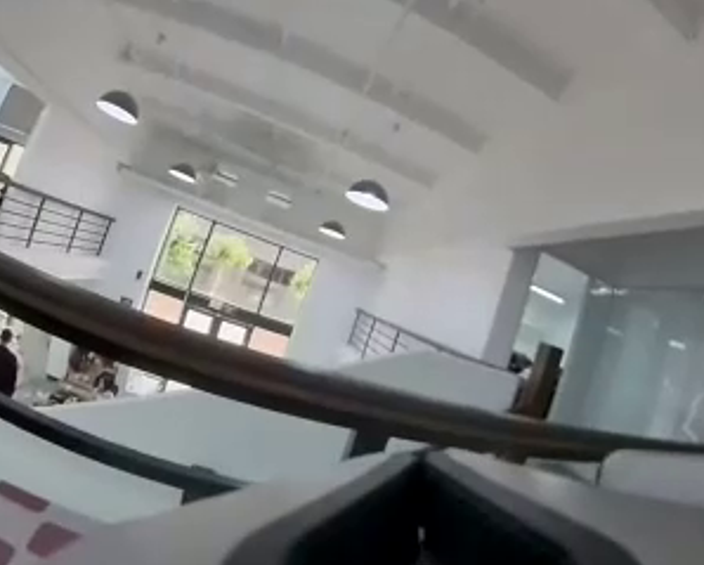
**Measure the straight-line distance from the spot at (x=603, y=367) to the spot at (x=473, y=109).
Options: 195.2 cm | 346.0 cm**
346.0 cm

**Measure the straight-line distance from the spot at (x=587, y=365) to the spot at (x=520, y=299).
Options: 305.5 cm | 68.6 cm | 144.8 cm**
144.8 cm

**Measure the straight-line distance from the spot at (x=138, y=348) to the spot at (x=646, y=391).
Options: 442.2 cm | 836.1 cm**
442.2 cm

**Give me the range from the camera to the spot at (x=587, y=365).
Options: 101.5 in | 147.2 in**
147.2 in

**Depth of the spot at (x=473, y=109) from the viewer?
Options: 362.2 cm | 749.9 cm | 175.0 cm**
362.2 cm

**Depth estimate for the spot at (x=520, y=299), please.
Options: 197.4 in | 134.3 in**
134.3 in

